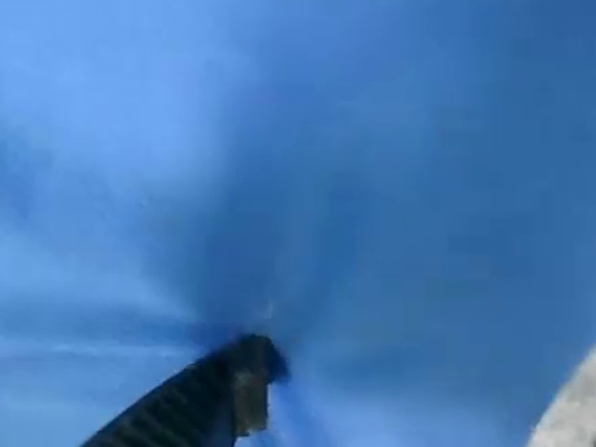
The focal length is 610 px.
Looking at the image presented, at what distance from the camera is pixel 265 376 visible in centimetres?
11.8

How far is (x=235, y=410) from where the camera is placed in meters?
0.12

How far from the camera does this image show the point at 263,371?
118 mm

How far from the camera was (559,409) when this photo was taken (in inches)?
5.42

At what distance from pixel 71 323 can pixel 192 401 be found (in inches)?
1.67

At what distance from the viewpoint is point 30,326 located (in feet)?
0.44

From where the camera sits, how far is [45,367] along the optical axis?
13.8 cm

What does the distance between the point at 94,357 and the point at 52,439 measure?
2.5cm

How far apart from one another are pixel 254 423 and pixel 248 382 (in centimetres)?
1.0

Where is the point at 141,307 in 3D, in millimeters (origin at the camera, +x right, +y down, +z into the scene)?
(-34, 18, 132)

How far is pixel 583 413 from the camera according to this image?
0.461 feet

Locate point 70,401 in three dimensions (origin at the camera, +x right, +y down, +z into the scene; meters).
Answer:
(-0.052, 0.041, 0.141)

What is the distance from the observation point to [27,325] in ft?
0.44

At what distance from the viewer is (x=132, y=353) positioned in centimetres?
13.7

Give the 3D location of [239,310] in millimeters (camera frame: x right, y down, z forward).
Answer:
(-13, 19, 132)
